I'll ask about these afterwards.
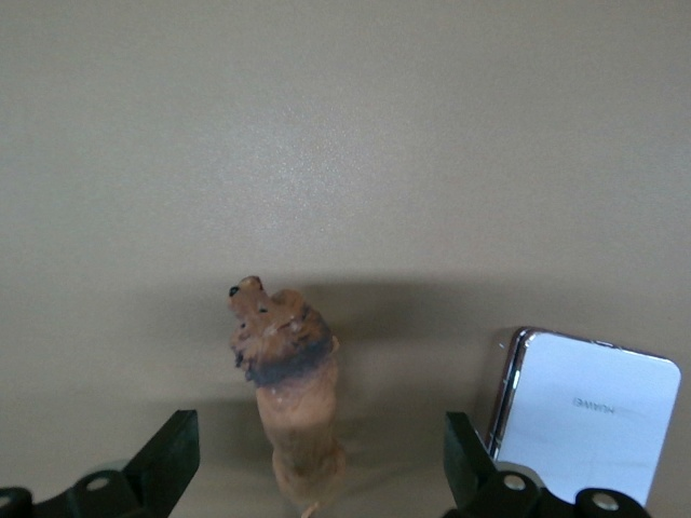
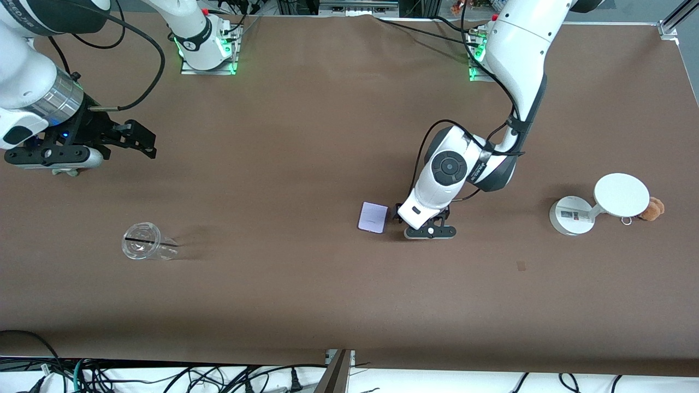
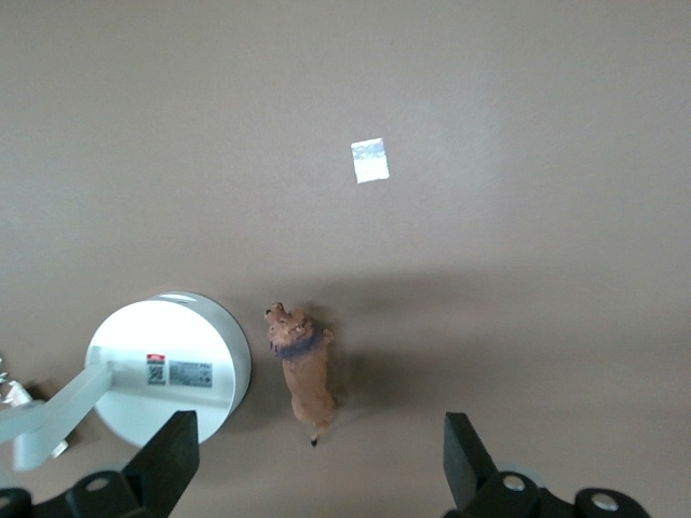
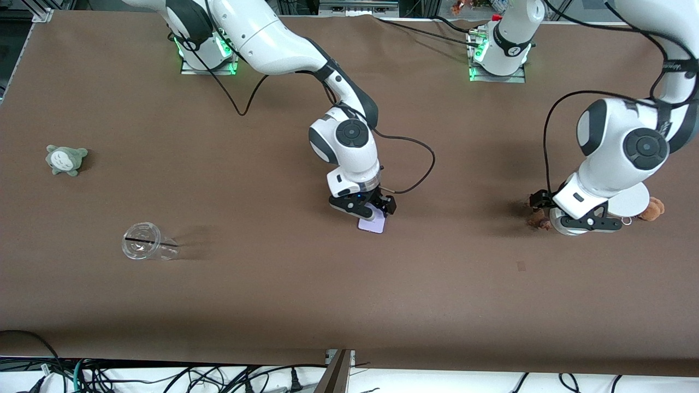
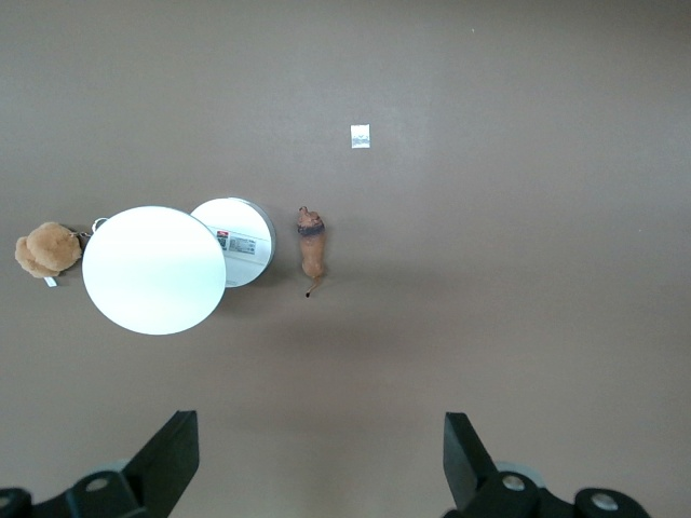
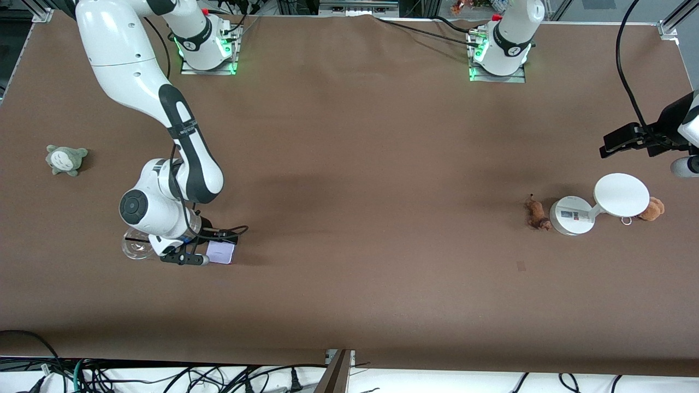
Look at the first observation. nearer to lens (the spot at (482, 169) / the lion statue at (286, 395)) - the lion statue at (286, 395)
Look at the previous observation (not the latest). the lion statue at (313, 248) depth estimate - 529 mm
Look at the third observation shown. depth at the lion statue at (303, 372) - 279 mm
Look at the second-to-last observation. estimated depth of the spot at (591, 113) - 554 mm
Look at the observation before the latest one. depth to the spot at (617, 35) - 536 mm
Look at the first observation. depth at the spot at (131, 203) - 198 mm
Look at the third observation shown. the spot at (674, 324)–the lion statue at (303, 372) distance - 275 mm
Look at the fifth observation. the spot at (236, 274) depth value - 556 mm
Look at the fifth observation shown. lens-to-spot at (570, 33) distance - 535 mm
